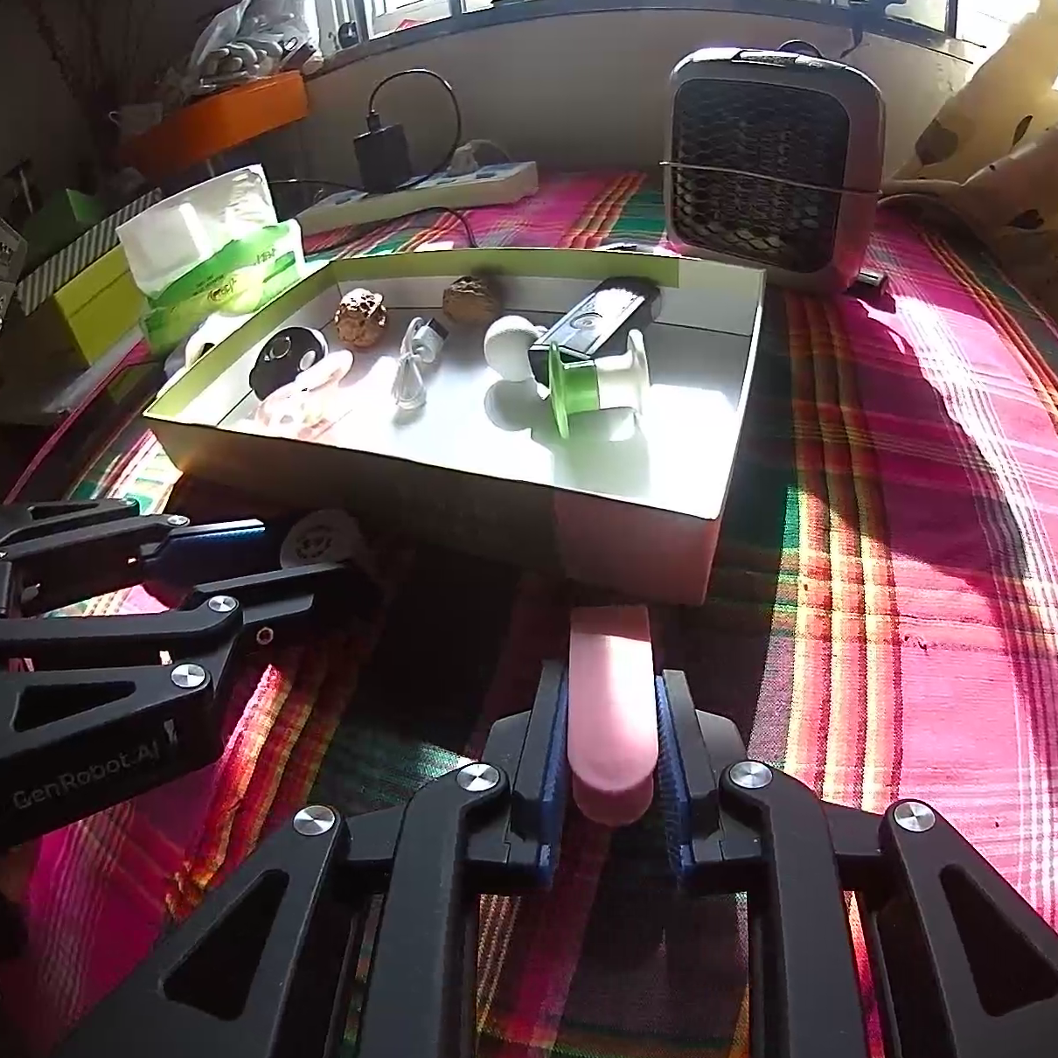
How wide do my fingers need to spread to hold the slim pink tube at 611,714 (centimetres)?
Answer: Roughly 1.7 centimetres.
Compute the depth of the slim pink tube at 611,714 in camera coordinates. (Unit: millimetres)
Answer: It's roughly 99 millimetres from the lens.
